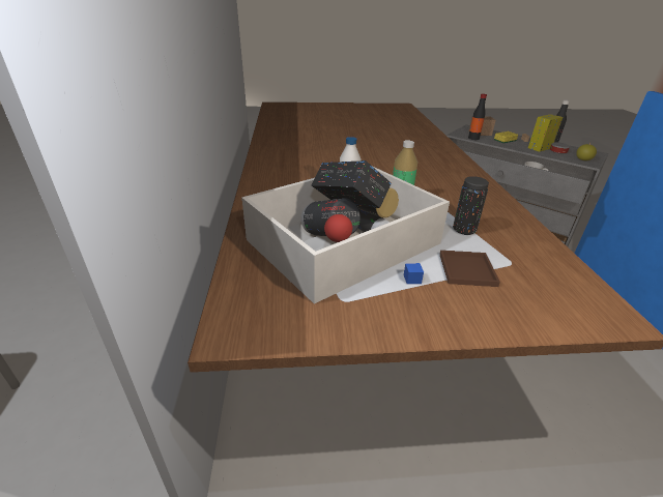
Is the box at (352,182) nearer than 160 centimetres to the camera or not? Yep
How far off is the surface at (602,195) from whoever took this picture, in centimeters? 199 centimetres
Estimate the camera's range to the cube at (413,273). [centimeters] 83 centimetres
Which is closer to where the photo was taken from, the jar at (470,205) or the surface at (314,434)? The jar at (470,205)
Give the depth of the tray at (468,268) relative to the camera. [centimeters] 90 centimetres
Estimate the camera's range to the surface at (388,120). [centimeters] 198 centimetres
